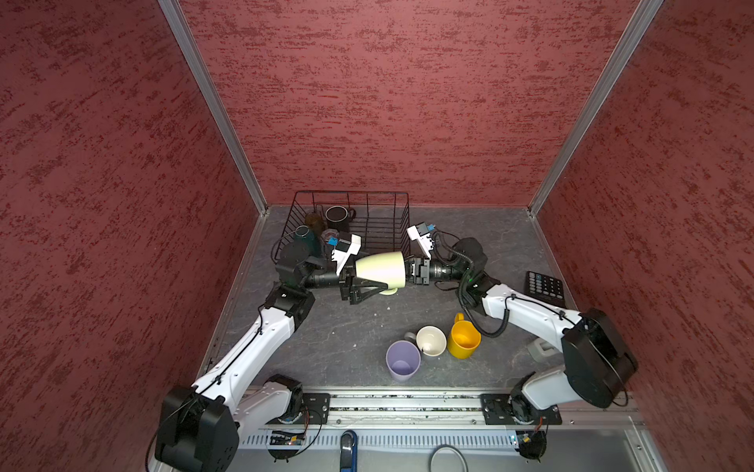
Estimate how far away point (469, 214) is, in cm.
122.6
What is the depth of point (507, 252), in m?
1.10
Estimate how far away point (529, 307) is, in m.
0.54
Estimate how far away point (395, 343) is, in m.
0.74
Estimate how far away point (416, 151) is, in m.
1.05
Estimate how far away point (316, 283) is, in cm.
61.7
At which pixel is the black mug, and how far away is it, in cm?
(338, 217), 104.3 cm
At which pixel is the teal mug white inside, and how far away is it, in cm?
(303, 235), 95.7 cm
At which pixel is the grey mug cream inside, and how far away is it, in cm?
(432, 340), 85.9 cm
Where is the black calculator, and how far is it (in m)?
(550, 288), 0.973 m
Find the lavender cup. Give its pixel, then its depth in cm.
(403, 359), 83.1 cm
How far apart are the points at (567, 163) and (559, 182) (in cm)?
8.2
